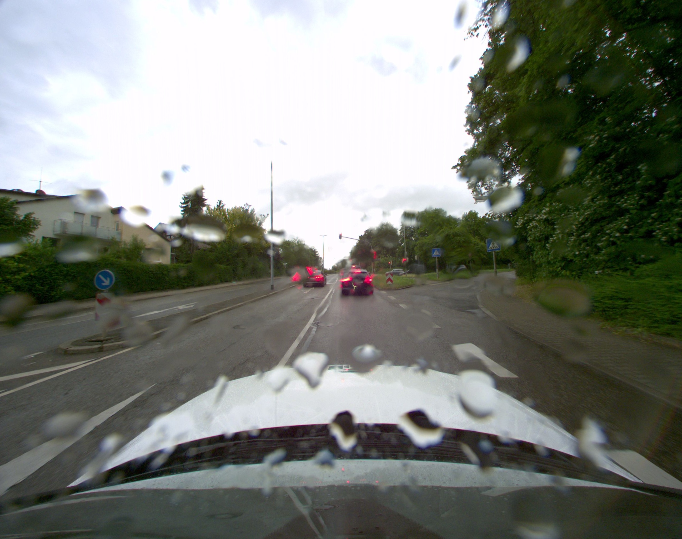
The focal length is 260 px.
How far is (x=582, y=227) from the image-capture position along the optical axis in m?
6.97

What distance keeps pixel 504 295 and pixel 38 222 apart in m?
33.0

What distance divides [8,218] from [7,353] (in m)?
22.0

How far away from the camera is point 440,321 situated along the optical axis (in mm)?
7365

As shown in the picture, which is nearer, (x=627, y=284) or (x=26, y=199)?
(x=627, y=284)

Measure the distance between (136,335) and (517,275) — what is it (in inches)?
683

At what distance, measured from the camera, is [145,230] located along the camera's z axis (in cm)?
2909

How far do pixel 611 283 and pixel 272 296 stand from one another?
1366 centimetres

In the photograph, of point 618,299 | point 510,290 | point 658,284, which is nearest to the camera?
point 658,284

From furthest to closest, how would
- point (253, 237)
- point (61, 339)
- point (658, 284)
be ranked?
point (253, 237)
point (61, 339)
point (658, 284)

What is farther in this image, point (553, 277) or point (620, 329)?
point (553, 277)

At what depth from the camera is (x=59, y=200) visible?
23497mm

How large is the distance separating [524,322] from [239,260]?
111ft

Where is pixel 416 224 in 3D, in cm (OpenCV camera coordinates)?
(1641, -991, 5911)

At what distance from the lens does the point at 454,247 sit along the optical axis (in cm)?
3088

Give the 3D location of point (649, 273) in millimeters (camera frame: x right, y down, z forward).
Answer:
(6048, 116, 5081)

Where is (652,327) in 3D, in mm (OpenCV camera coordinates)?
(5709, 1089, 4757)

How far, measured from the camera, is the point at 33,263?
38.7ft

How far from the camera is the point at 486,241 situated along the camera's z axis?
16.4 metres

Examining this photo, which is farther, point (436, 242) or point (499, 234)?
point (436, 242)

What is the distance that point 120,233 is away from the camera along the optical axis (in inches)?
1058

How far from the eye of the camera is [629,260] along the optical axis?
19.1 feet

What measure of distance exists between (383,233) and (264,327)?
65.0 meters
